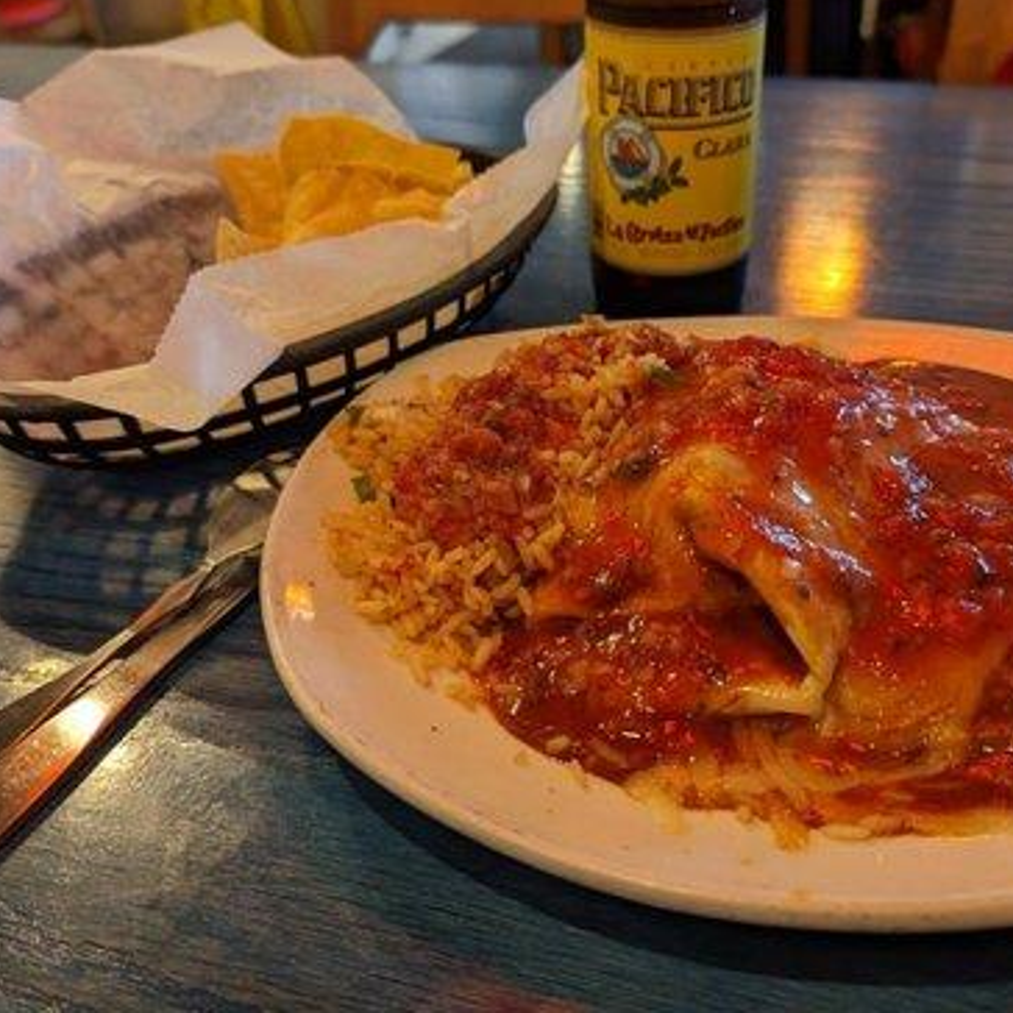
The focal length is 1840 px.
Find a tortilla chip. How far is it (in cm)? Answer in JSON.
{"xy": [365, 151], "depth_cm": 68.1}
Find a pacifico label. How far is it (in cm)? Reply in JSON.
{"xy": [672, 143], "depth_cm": 62.7}
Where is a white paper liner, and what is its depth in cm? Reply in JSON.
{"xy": [143, 210], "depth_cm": 67.5}
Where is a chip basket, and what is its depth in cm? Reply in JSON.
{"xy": [265, 396], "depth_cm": 58.8}
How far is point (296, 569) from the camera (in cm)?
53.1
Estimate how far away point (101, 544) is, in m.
0.58
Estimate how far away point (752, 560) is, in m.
0.50
